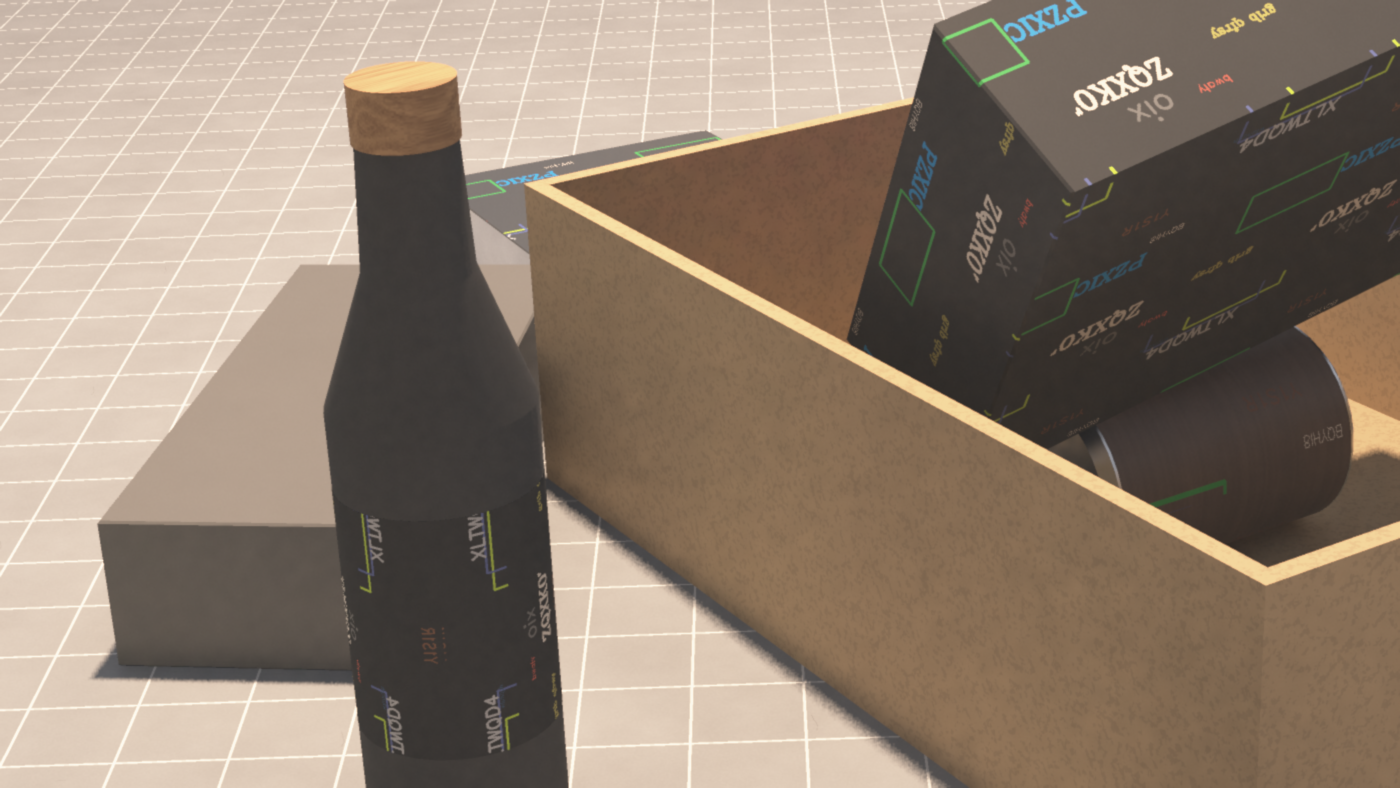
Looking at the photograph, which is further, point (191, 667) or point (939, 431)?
point (191, 667)

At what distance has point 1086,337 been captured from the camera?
0.776m

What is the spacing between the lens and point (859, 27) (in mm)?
1593

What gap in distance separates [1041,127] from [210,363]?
0.522 m

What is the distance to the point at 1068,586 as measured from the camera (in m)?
0.697

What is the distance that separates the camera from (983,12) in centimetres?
72.4

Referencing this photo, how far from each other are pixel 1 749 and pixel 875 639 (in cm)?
28.2

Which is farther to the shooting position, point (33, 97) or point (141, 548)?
point (33, 97)

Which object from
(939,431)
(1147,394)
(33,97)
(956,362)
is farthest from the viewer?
(33,97)

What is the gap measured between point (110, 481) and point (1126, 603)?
479 mm

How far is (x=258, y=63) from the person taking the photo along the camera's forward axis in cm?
158.0

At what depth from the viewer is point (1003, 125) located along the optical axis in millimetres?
708

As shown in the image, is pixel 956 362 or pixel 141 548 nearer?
pixel 956 362

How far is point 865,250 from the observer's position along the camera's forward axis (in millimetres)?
1027

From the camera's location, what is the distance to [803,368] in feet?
2.610

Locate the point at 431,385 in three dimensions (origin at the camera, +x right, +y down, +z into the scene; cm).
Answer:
(-7.2, -0.2, 68.1)

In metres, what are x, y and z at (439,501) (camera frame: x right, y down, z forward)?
(-0.071, 0.029, 0.689)

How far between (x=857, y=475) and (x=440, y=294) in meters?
0.164

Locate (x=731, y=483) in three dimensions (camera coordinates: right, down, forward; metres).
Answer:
(0.011, 0.030, 0.856)

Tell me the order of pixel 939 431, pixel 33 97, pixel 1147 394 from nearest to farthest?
pixel 939 431 → pixel 1147 394 → pixel 33 97

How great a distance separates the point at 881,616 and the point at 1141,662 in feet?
0.424

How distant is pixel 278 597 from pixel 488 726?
0.502 feet

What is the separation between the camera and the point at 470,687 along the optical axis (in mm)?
712
